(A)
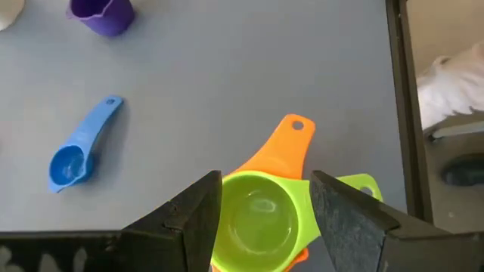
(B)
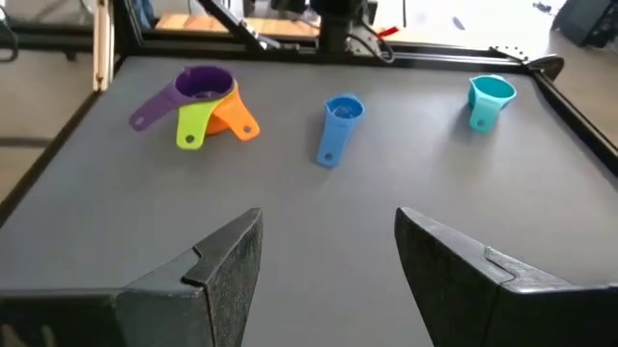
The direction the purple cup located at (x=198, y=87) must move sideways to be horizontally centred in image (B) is right.
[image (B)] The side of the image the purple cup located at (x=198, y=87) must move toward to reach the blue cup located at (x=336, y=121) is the right.
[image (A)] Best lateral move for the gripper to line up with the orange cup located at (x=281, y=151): right.
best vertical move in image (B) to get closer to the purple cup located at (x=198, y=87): up
